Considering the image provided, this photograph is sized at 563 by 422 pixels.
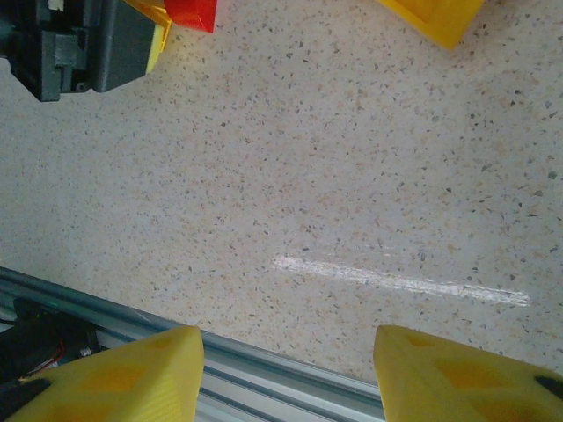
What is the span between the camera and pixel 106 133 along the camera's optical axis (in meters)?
0.33

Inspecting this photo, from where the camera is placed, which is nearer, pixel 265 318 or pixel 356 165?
pixel 356 165

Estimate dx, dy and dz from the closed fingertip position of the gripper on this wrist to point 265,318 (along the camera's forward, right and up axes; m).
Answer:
(0.193, -0.016, -0.052)

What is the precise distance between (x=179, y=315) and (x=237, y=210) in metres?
0.14

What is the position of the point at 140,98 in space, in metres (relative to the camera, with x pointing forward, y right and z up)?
(0.294, -0.122, 0.100)

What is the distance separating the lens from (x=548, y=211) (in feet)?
0.56

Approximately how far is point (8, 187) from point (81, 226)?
0.16 m

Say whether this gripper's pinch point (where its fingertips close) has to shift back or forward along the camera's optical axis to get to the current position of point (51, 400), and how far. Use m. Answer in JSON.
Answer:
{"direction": "back", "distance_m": 0.036}

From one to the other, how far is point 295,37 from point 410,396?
8.15 inches

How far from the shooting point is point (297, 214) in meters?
0.24

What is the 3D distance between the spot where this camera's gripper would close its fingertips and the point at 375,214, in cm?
14.0

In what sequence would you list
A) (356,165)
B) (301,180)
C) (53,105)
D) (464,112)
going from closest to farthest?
(464,112) < (356,165) < (301,180) < (53,105)

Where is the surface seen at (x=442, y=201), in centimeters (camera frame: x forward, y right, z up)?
(19.5, 9.1, 0.7)

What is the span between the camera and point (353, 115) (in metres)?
0.21

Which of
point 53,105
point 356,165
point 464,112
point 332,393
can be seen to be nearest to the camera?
point 464,112

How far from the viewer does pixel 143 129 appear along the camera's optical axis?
0.989 ft

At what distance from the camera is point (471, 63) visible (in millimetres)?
172

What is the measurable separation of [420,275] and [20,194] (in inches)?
19.49

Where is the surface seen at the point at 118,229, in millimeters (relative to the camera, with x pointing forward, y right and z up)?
(359, -172, -15)

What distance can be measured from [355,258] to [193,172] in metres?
0.15

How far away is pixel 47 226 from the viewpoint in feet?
1.42

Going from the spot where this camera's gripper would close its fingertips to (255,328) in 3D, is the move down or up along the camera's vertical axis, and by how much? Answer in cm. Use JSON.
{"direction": "down", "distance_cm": 6.3}

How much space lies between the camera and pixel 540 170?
16.9 cm

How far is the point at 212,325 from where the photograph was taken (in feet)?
1.06

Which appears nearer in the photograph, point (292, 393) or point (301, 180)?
point (301, 180)

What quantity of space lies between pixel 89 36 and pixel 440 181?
0.715ft

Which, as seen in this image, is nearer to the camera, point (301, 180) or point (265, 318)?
point (301, 180)
